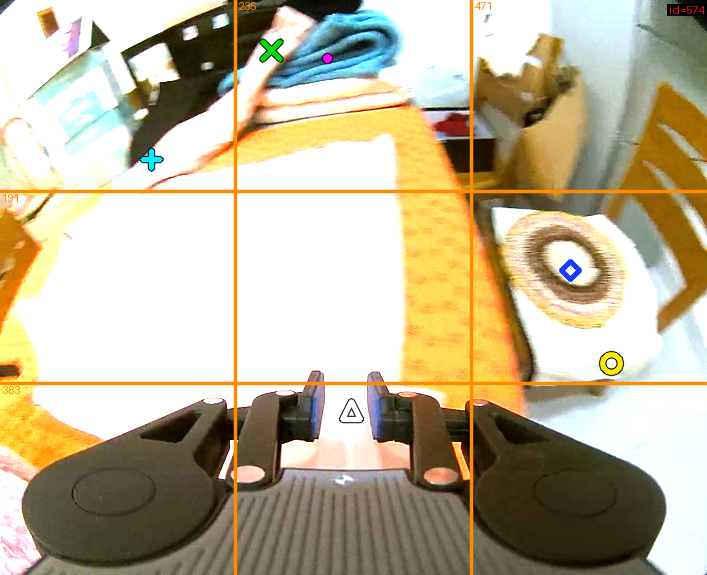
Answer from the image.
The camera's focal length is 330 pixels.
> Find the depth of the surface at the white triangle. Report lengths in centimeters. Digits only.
20.3
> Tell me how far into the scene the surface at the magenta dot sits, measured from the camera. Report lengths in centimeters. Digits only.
42.4
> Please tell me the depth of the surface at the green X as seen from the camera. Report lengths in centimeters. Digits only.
41.2
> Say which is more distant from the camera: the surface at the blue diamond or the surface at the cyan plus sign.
surface at the blue diamond
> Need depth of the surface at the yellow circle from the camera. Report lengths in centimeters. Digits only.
52.7
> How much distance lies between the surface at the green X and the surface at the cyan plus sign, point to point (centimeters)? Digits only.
28.3
